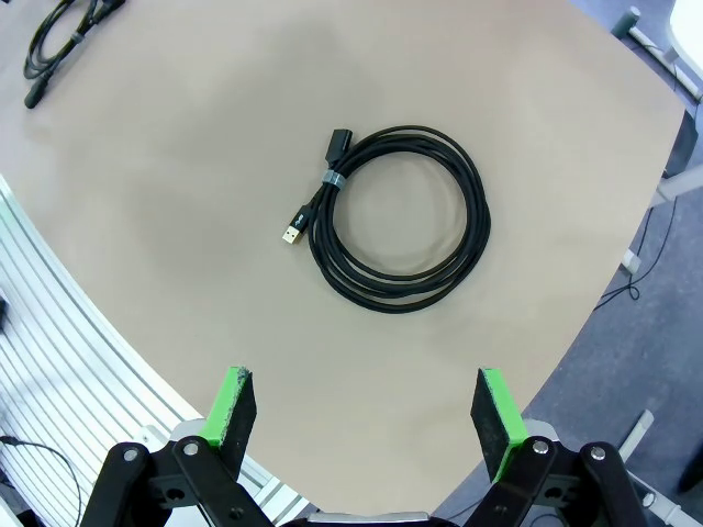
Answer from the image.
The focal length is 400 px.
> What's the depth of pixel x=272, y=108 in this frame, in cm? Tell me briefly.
The distance between the lens and pixel x=272, y=108 is 35.1 cm.
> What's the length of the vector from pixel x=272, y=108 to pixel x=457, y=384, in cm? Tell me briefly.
The real-world distance between pixel x=272, y=108 and pixel x=457, y=384 is approximately 30.4 cm.
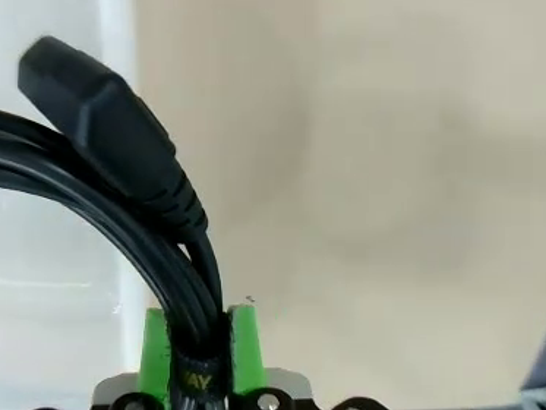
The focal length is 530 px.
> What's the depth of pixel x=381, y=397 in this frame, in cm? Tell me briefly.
The distance between the lens and pixel x=381, y=397 is 42.9 cm.
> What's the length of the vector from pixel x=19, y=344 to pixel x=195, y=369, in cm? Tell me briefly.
The real-world distance between pixel x=19, y=344 and pixel x=195, y=369 is approximately 30.6 cm.
